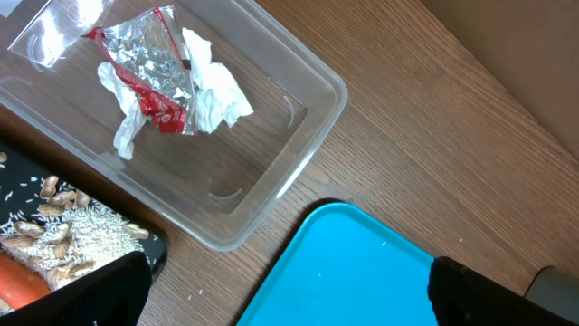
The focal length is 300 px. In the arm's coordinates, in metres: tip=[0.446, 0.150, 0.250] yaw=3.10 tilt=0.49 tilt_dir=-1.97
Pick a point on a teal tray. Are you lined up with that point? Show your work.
Teal tray: at (346, 279)
Spot straight below the gripper: (249, 192)
Error right in the picture ≈ 0.122 m
Error up in the picture ≈ -0.109 m
Picture right, in the arm's axes = (cos(yaw), sin(yaw)) = (cos(3.10), sin(3.10)) = (-0.999, 0.042)
Picture up, in the arm's axes = (-sin(yaw), cos(yaw)) = (-0.042, -0.999)
Move = error right × picture right + error up × picture up = 0.122 × (-0.999, 0.042) + (-0.109) × (-0.042, -0.999) = (-0.117, 0.114) m
Target = tip + move = (0.446, 0.150) + (-0.117, 0.114) = (0.329, 0.264) m
Length of the move = √((-0.117)² + 0.114²) = 0.163 m
Lined up (within 0.02 m)? 0.163 ≥ 0.02, so no
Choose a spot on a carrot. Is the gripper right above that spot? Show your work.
Carrot: at (23, 285)
Spot straight below the gripper: (249, 192)
Error right in the picture ≈ -0.220 m
Error up in the picture ≈ -0.088 m
Picture right, in the arm's axes = (cos(yaw), sin(yaw)) = (cos(3.10), sin(3.10)) = (-0.999, 0.042)
Picture up, in the arm's axes = (-sin(yaw), cos(yaw)) = (-0.042, -0.999)
Move = error right × picture right + error up × picture up = -0.220 × (-0.999, 0.042) + (-0.088) × (-0.042, -0.999) = (0.223, 0.079) m
Target = tip + move = (0.446, 0.150) + (0.223, 0.079) = (0.669, 0.229) m
Length of the move = √(0.223² + 0.079²) = 0.237 m
Lined up (within 0.02 m)? 0.237 ≥ 0.02, so no
